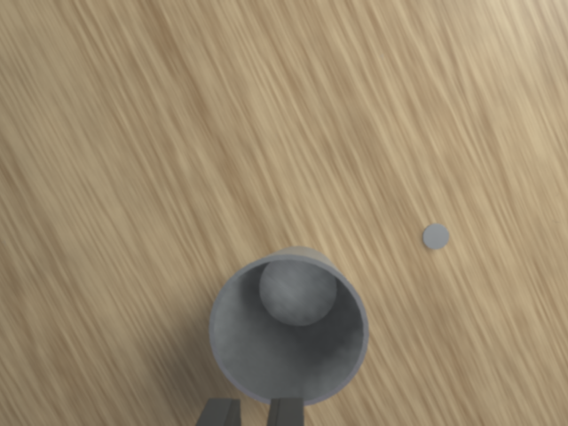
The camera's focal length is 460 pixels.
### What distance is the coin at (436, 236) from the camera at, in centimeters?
Roughly 32.7 centimeters.

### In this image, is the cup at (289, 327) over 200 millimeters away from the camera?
yes

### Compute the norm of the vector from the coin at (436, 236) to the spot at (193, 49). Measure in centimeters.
Roughly 22.0 centimeters.

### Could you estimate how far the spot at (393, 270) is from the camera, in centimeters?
Close to 33.5 centimeters.

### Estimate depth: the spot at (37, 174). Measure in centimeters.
It's 35.1 centimeters away.

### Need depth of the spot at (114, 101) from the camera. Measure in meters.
Approximately 0.338 meters.

